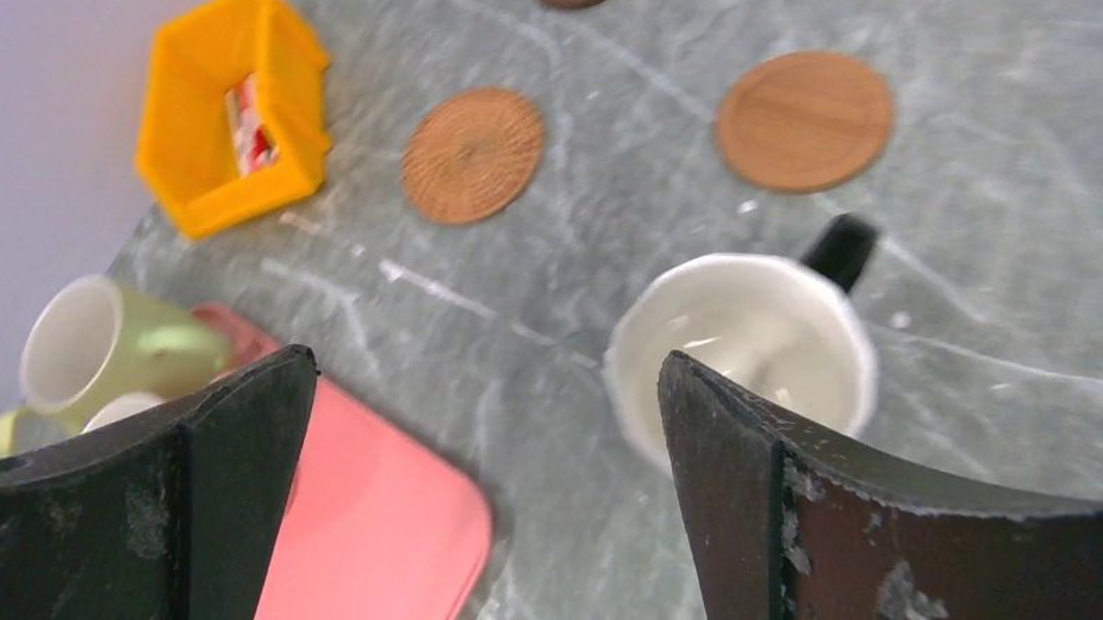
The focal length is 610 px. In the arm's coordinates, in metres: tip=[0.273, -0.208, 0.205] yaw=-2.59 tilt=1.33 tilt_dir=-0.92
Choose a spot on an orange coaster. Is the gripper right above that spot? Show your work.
Orange coaster: pixel (804, 123)
Going straight down, the gripper lands at: (638, 463)
Offset right in the image: about 0.108 m
Offset up in the image: about 0.175 m
Image right, in the arm's axes = (cos(yaw), sin(yaw)) = (cos(-2.59), sin(-2.59)) = (-0.852, -0.524)
Image up, in the arm's axes = (-sin(yaw), cos(yaw)) = (0.524, -0.852)
Move = offset right * image right + offset up * image up = 0.108 * (-0.852, -0.524) + 0.175 * (0.524, -0.852) = (0.000, -0.206) m
Target = tip + move = (0.273, -0.208) + (0.000, -0.206) = (0.273, -0.414) m
Length of the move = sqrt(0.000^2 + (-0.206)^2) = 0.206 m
Lined up (within 0.02 m)? 0.206 >= 0.02, so no
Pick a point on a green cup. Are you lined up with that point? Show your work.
Green cup: pixel (119, 343)
Going straight down, the gripper lands at: (638, 463)
Offset right in the image: about -0.268 m
Offset up in the image: about 0.063 m
Image right, in the arm's axes = (cos(yaw), sin(yaw)) = (cos(-2.59), sin(-2.59)) = (-0.852, -0.524)
Image up, in the arm's axes = (-sin(yaw), cos(yaw)) = (0.524, -0.852)
Move = offset right * image right + offset up * image up = -0.268 * (-0.852, -0.524) + 0.063 * (0.524, -0.852) = (0.261, 0.087) m
Target = tip + move = (0.273, -0.208) + (0.261, 0.087) = (0.534, -0.121) m
Length of the move = sqrt(0.261^2 + 0.087^2) = 0.275 m
Lined up (within 0.02 m)? 0.275 >= 0.02, so no
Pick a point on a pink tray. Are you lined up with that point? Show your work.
Pink tray: pixel (384, 542)
Going straight down, the gripper lands at: (638, 463)
Offset right in the image: about -0.149 m
Offset up in the image: about -0.038 m
Image right, in the arm's axes = (cos(yaw), sin(yaw)) = (cos(-2.59), sin(-2.59)) = (-0.852, -0.524)
Image up, in the arm's axes = (-sin(yaw), cos(yaw)) = (0.524, -0.852)
Move = offset right * image right + offset up * image up = -0.149 * (-0.852, -0.524) + (-0.038) * (0.524, -0.852) = (0.107, 0.110) m
Target = tip + move = (0.273, -0.208) + (0.107, 0.110) = (0.380, -0.098) m
Length of the move = sqrt(0.107^2 + 0.110^2) = 0.153 m
Lined up (within 0.02 m)? 0.153 >= 0.02, so no
